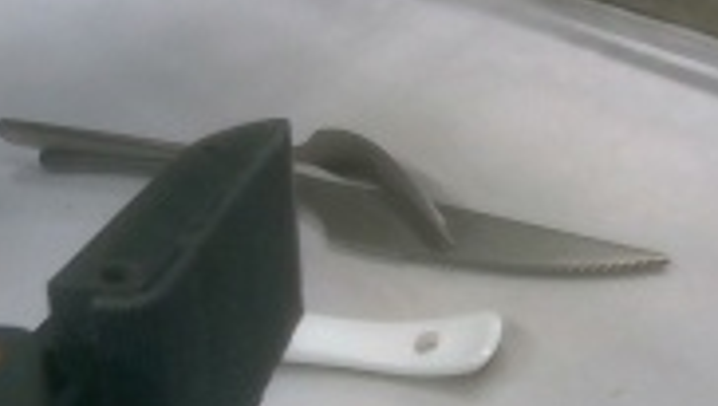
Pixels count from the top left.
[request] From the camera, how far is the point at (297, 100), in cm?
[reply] 32.1 cm
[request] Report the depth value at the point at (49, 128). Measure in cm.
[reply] 34.0 cm
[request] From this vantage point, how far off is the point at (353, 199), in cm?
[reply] 26.6 cm
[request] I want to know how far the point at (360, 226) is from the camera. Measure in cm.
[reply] 25.9 cm
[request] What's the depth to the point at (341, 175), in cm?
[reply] 27.1 cm
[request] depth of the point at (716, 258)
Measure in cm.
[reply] 21.3 cm
